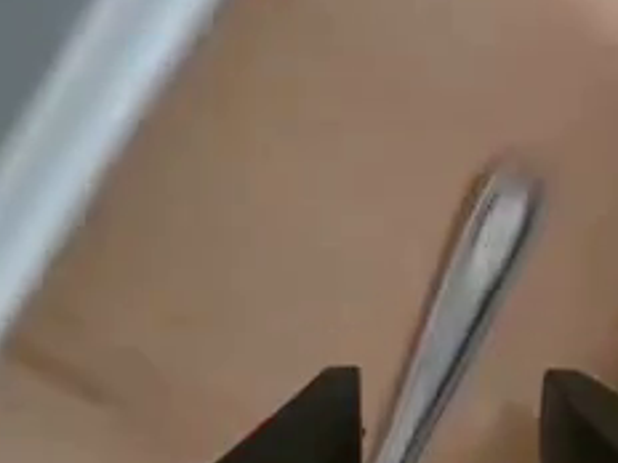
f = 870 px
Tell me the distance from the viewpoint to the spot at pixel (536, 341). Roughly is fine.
24 cm
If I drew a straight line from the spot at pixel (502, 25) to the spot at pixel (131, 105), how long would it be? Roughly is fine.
10 cm
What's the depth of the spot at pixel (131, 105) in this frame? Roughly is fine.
16 cm
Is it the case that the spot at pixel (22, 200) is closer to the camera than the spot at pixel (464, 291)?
yes
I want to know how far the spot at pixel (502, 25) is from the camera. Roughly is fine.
21 cm
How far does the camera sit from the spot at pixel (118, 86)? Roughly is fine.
16 cm
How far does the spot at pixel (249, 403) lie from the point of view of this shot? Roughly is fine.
23 cm
